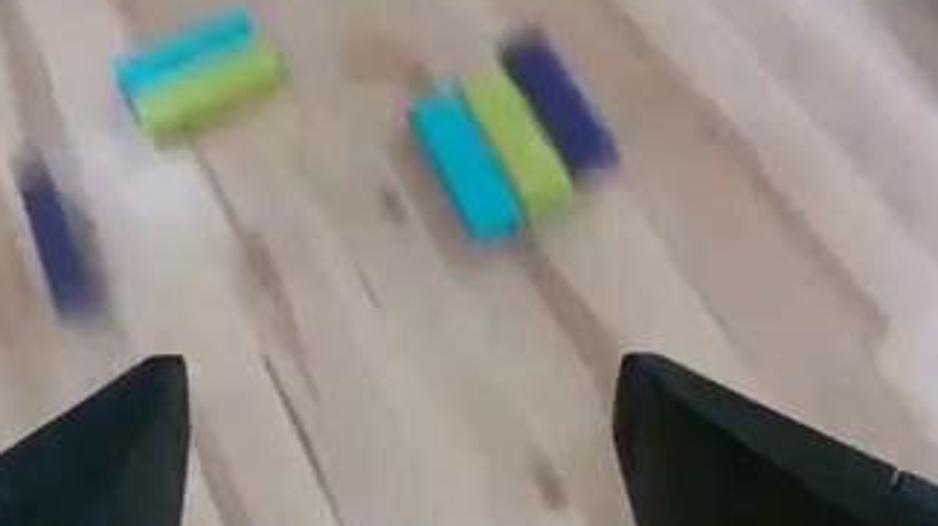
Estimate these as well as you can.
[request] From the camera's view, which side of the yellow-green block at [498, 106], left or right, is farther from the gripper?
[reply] Right
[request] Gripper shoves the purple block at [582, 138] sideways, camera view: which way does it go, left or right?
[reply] Right
